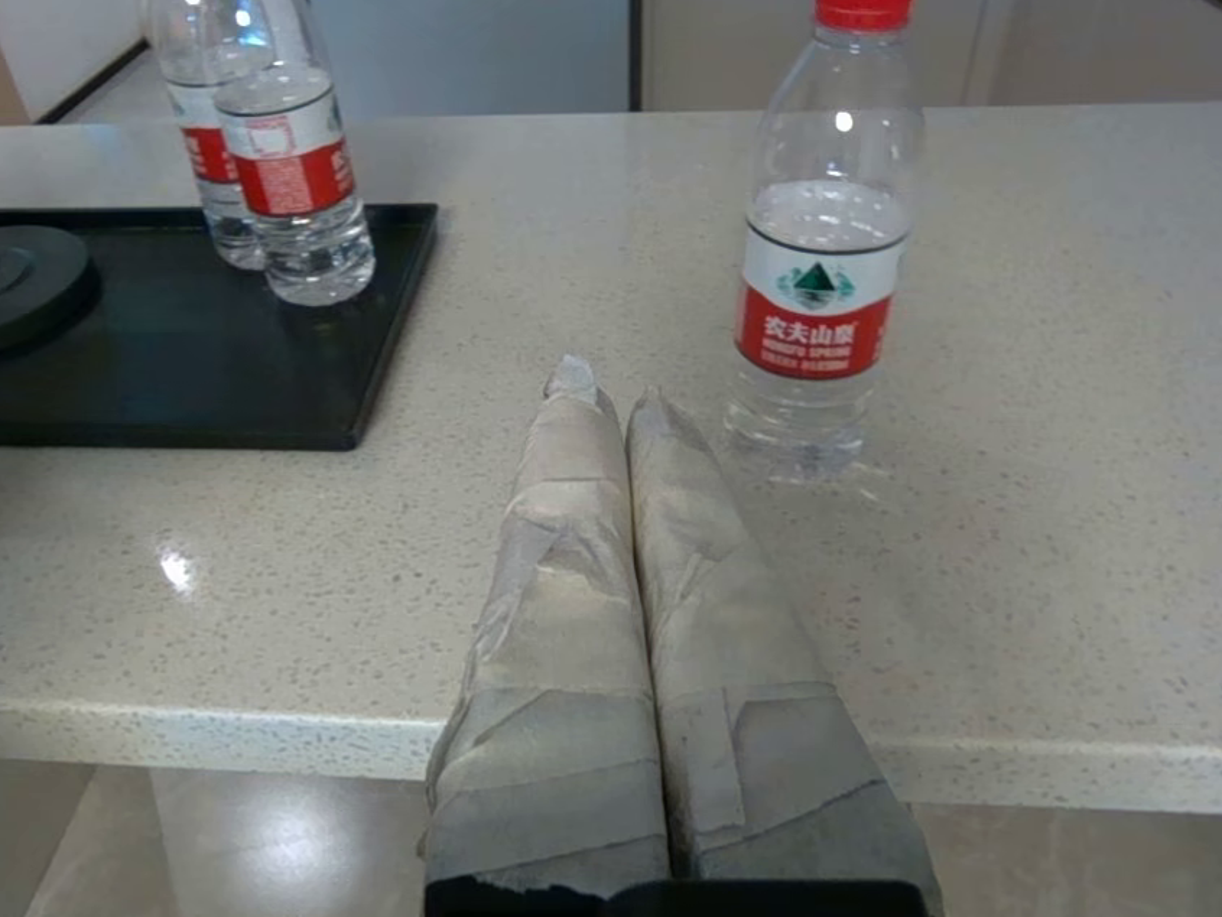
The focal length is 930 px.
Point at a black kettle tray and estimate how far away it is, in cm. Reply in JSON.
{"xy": [200, 366], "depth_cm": 50.5}
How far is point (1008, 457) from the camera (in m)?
0.43
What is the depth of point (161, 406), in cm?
47.9
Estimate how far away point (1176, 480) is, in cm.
41.0
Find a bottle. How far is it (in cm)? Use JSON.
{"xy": [842, 123], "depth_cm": 31.8}
